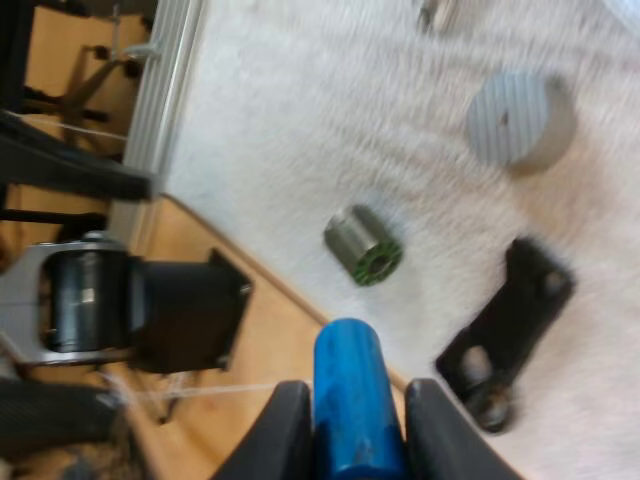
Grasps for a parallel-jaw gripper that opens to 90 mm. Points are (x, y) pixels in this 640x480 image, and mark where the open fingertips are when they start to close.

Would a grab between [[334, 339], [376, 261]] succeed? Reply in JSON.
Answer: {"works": false, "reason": "finger_hits_object"}

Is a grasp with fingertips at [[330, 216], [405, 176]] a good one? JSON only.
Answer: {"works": false, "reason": "slips"}

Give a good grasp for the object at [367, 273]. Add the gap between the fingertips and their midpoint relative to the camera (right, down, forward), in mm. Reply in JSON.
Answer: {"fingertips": [[349, 290], [406, 203]], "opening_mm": 77, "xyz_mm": [33, -1, 410]}

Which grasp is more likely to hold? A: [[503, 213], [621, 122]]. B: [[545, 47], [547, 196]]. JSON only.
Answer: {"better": "B", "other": "slips"}

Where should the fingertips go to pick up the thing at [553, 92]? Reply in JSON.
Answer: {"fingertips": [[501, 187], [555, 60]]}

